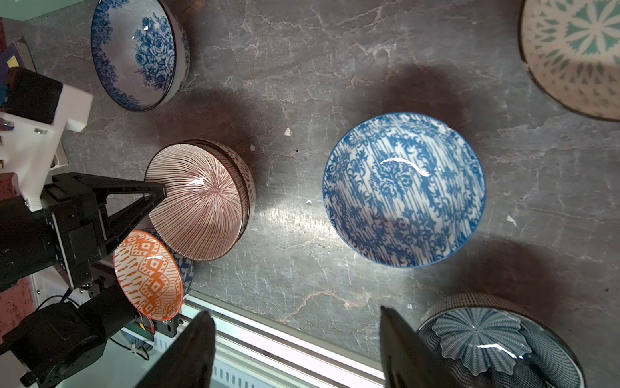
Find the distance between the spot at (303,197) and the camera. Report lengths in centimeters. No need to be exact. Roughly 30 centimeters.
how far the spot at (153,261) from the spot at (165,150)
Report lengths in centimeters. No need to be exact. 20 centimeters or so.
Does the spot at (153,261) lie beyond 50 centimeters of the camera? no
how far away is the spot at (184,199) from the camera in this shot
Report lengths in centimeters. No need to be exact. That's 30 centimeters.
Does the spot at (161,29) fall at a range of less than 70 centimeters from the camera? yes
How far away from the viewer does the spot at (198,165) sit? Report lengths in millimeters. 284 millimeters.
